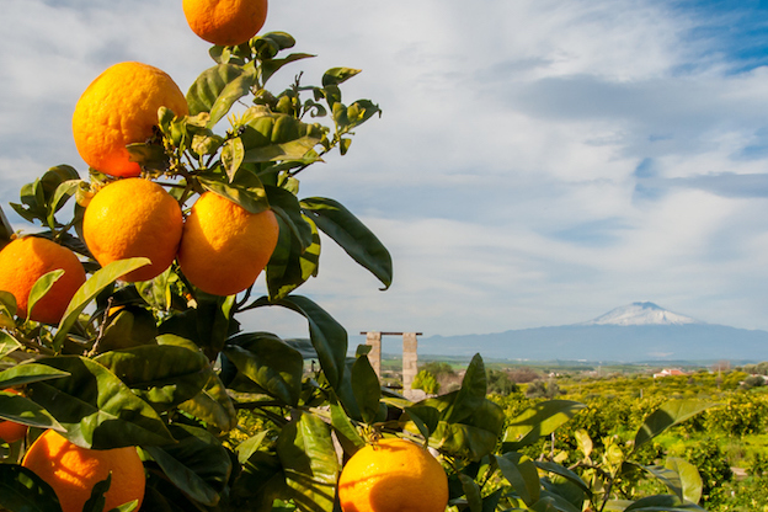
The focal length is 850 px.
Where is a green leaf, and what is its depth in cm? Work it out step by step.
Location: (97, 406)
Opposite edges: (31, 384), (170, 442)
Apparent span = √((170 − 31)² + (442 − 384)²) = 151 px
Physical span ≈ 7.4 cm
Depth = focal length × physical span / apparent span = 850 × 7.4 / 151 = 41.7 cm
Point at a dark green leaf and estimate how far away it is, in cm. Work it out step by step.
Location: (351, 236)
Opposite edges: (307, 197), (390, 275)
Apparent span = √((390 − 307)² + (275 − 197)²) = 114 px
Physical span ≈ 8.2 cm
Depth = focal length × physical span / apparent span = 850 × 8.2 / 114 = 61.1 cm
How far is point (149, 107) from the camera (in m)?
0.51
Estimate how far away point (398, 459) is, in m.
0.50
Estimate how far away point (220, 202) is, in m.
0.49
